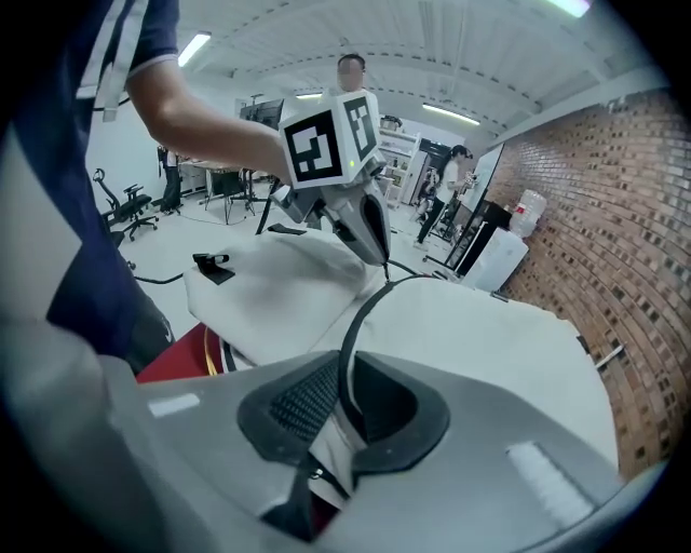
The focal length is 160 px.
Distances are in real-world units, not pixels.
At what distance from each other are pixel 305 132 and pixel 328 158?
3.3 cm

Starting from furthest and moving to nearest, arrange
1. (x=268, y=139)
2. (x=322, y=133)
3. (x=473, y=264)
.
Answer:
(x=473, y=264), (x=268, y=139), (x=322, y=133)

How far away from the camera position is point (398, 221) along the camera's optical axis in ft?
10.44

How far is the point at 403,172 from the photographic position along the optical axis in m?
3.40

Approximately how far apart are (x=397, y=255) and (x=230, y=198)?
2.87 m

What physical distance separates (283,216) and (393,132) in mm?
3160

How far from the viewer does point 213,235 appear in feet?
5.27

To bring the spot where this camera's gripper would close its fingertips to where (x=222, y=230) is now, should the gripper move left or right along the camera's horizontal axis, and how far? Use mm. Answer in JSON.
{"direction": "left", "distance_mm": 1598}

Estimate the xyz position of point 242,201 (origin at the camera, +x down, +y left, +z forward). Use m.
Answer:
(-1.248, 1.903, 2.441)

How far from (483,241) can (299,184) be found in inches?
81.27

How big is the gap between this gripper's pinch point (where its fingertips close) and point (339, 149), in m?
0.15

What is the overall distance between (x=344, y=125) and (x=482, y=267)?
6.102ft

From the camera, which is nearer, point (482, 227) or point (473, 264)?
point (482, 227)

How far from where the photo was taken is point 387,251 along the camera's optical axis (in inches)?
8.88

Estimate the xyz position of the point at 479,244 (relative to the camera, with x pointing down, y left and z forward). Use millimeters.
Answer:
(-307, -1470, 1537)

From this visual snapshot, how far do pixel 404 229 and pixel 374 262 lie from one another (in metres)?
3.00

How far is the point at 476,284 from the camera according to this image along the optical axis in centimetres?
142.0

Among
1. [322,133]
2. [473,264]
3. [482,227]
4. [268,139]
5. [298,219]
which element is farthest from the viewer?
[473,264]

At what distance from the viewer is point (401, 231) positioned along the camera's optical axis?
281.3cm

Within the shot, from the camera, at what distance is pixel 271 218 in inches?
84.02

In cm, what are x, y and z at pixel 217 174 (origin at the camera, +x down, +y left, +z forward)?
(-153.1, 207.7, 190.2)

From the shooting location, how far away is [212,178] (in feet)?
6.13

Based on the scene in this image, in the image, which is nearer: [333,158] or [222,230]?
[333,158]

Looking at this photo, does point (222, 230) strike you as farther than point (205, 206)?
No

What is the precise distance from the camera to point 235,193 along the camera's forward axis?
2331 mm

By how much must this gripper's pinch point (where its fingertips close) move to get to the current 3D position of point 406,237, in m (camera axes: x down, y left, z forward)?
(-0.652, -0.983, 2.571)
